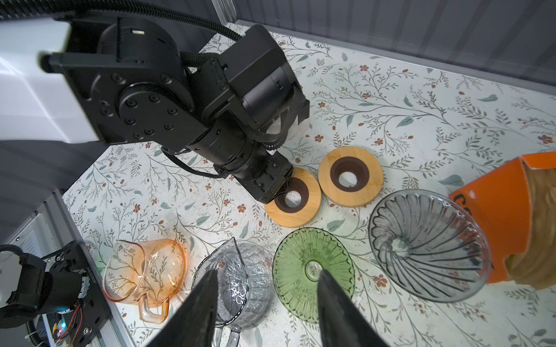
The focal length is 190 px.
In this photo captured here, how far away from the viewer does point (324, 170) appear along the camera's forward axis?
33.6 centimetres

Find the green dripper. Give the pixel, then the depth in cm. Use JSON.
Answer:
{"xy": [297, 249], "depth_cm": 27.2}

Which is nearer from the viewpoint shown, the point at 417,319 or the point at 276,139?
the point at 276,139

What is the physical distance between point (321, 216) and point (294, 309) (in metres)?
0.144

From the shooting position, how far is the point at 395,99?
0.383 metres

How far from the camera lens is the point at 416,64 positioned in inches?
15.82

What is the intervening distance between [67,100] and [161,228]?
0.344 meters

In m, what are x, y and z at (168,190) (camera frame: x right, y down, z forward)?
(-0.224, 0.047, 0.439)

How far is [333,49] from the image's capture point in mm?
484

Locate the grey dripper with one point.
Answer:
[427,240]

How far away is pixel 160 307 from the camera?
34.0 centimetres

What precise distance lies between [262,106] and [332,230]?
0.232 metres

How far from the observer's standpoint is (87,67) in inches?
4.18

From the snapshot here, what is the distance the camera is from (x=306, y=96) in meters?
0.446

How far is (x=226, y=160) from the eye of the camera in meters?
0.212

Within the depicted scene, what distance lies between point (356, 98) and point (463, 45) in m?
0.209

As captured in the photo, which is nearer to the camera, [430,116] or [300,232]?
[300,232]

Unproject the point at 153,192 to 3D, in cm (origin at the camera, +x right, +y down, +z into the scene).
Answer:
(-26.5, 5.1, 44.9)

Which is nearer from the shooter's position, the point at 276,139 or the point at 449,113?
the point at 276,139
